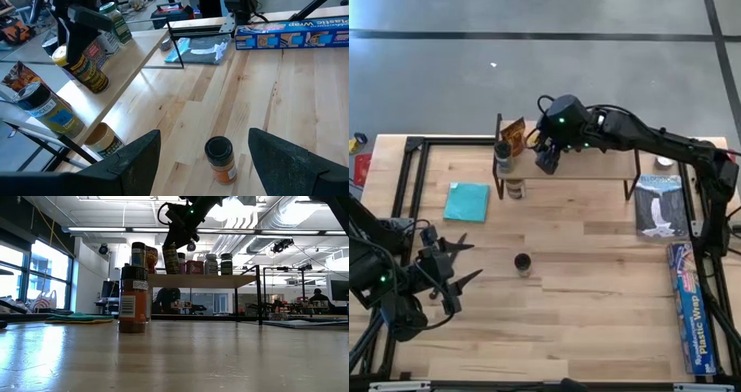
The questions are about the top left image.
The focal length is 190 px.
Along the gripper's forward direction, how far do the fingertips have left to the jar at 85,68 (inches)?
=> About 10.5 inches along the axis.
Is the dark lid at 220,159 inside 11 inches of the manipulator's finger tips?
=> yes
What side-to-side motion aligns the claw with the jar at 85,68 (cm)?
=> Probably 20.6 centimeters left.
